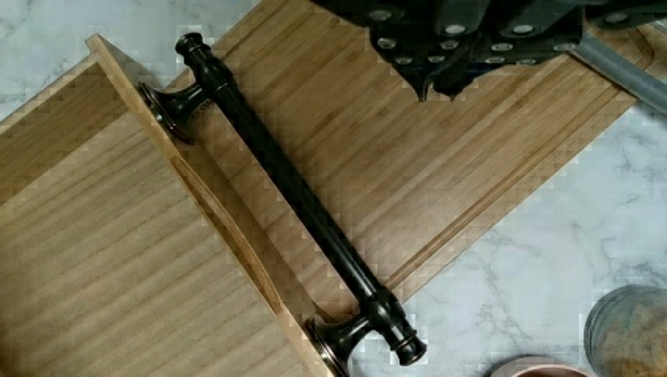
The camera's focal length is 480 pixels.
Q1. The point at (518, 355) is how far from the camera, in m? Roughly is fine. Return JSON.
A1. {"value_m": 0.43}

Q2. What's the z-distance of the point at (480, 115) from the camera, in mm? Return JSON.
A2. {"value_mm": 435}

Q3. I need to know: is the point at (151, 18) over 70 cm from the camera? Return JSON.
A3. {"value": false}

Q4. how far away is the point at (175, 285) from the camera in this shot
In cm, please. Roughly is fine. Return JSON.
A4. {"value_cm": 44}

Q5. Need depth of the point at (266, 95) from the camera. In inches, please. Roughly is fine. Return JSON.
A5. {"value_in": 18}

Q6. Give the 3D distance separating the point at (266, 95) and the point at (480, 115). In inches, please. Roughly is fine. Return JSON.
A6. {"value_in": 8}

